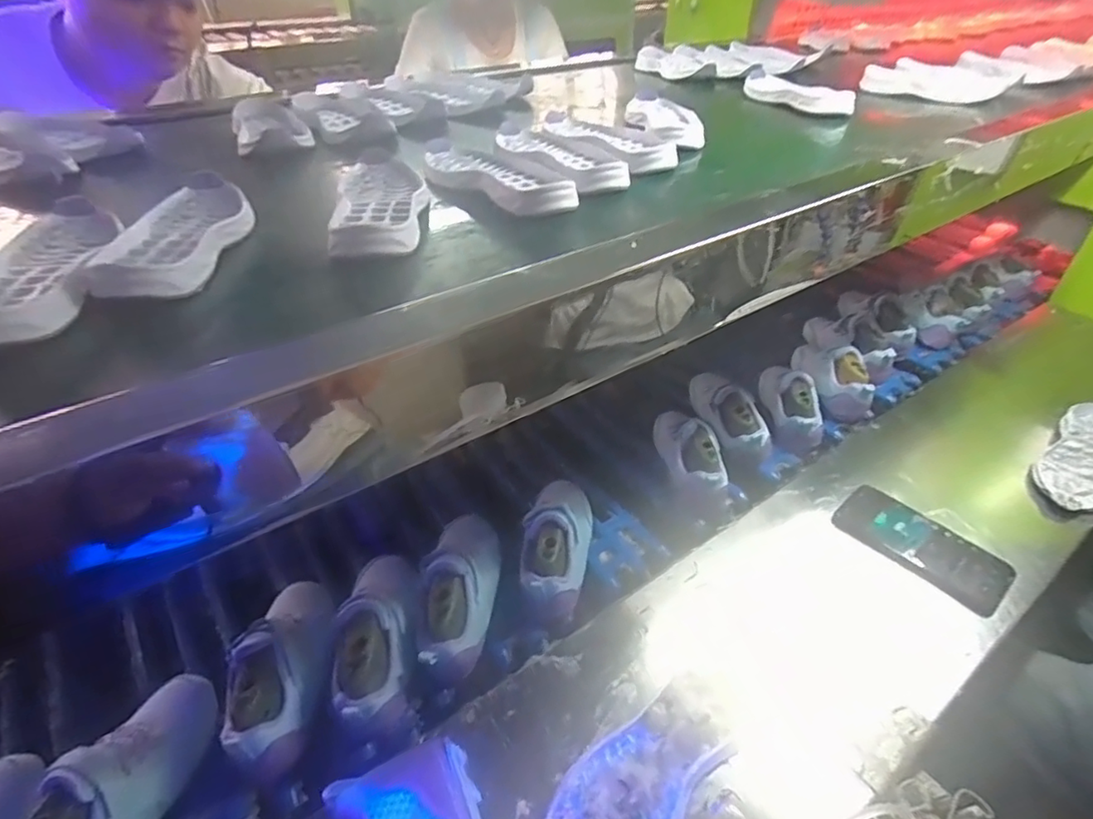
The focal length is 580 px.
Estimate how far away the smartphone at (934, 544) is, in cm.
61.3
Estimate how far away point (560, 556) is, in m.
0.589
